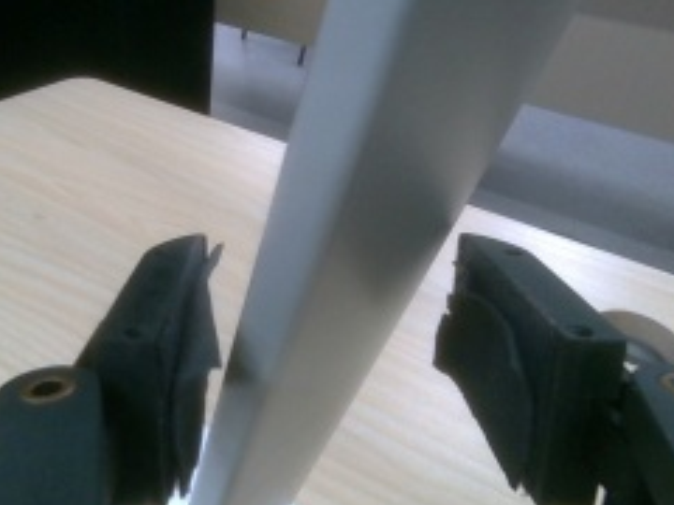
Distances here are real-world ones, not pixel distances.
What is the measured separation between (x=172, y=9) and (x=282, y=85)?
1002 millimetres

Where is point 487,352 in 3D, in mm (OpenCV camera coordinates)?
(21, 14, 90)

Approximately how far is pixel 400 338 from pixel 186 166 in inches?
9.12

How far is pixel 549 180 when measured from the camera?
196.8 centimetres

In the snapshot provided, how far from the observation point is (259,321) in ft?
0.26

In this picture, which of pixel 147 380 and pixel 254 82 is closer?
pixel 147 380

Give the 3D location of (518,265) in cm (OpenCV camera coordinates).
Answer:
(2.6, 0.2, 9.2)

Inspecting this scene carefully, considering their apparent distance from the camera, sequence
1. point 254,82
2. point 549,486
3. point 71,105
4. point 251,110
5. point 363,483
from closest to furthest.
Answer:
point 549,486
point 363,483
point 71,105
point 251,110
point 254,82

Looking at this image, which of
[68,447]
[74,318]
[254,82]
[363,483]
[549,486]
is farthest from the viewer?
[254,82]

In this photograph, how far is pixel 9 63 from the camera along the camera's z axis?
1.16m

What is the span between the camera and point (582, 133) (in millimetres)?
2293

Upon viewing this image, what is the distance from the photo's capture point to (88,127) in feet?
1.68

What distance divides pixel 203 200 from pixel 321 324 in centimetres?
37.1

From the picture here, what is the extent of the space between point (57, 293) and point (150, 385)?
0.30 m

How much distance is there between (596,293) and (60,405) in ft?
1.28

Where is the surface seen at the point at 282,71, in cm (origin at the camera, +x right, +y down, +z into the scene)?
(-23.3, -75.7, 252.6)

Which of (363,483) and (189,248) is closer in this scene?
(189,248)

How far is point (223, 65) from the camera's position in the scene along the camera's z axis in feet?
8.28

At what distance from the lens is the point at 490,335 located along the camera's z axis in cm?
9.0

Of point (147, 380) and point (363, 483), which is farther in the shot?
point (363, 483)

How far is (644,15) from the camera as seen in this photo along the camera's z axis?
1333 mm

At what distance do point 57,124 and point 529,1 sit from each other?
526 mm

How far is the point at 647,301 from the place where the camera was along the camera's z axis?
15.84 inches
